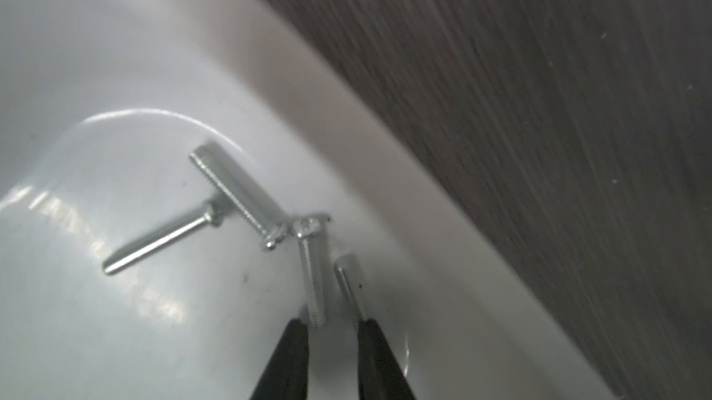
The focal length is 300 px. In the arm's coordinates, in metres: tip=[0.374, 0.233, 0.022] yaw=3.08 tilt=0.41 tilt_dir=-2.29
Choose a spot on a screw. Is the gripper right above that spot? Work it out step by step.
Screw: at (307, 227)
Where the gripper would land: (339, 326)
Error right in the image ≈ -0.010 m
Error up in the image ≈ 0.033 m
Image right, in the arm's axes = (cos(yaw), sin(yaw)) = (cos(3.08), sin(3.08)) = (-0.998, 0.062)
Image up, in the arm's axes = (-sin(yaw), cos(yaw)) = (-0.062, -0.998)
Move = error right * image right + error up * image up = -0.010 * (-0.998, 0.062) + 0.033 * (-0.062, -0.998) = (0.008, -0.034) m
Goal = tip + move = (0.374, 0.233) + (0.008, -0.034) = (0.382, 0.199) m
Length of the move = sqrt(0.008^2 + (-0.034)^2) = 0.035 m
Lined up (within 0.02 m)? 0.035 >= 0.02, so no
